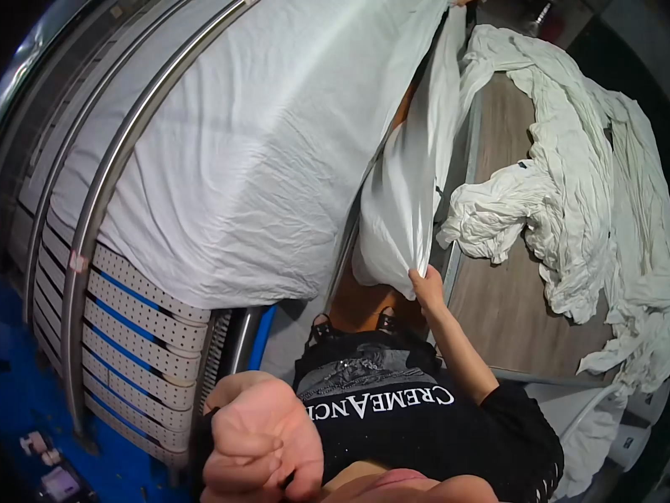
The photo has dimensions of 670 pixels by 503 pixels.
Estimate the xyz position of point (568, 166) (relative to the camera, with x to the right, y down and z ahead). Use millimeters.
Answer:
(969, -372, 706)

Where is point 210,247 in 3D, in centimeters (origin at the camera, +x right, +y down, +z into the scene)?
(-22.7, -0.8, 43.4)

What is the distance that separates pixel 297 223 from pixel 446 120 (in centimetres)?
76.9

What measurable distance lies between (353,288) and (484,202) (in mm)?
823

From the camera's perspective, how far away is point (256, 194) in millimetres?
507

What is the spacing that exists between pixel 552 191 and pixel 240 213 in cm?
104.3

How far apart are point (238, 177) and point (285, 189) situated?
0.152m

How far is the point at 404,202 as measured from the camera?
2.694 feet

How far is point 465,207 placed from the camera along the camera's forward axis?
32.38 inches

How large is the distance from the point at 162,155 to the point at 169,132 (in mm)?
60

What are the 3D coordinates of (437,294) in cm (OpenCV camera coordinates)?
(19.9, 8.3, 47.3)

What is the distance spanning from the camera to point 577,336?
2.404 feet

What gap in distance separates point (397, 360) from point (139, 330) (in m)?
0.506

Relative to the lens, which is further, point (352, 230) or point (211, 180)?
point (352, 230)

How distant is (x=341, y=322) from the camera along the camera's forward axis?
1328 millimetres

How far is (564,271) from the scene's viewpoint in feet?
2.309

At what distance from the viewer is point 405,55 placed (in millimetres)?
1019

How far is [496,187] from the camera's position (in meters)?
0.800

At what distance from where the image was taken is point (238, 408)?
148 millimetres

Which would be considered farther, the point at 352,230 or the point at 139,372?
the point at 352,230
